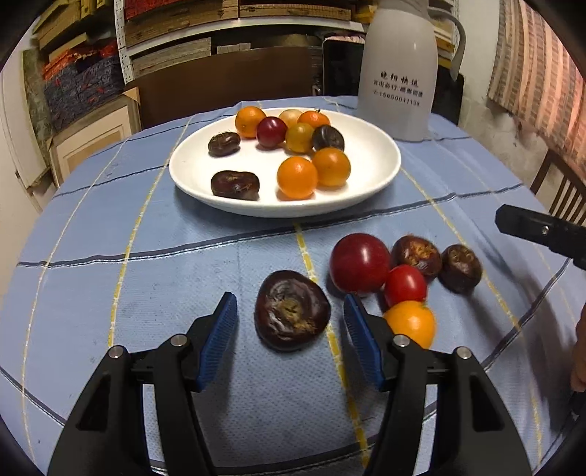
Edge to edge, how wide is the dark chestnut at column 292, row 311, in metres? Around 0.041 m
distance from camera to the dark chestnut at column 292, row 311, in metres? Around 0.113 m
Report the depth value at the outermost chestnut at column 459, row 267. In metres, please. Around 0.132 m
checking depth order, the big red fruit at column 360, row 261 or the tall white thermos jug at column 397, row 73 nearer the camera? The big red fruit
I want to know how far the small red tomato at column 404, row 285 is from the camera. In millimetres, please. Around 118 mm
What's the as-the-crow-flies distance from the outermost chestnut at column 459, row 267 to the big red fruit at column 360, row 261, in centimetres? Around 8.7 cm
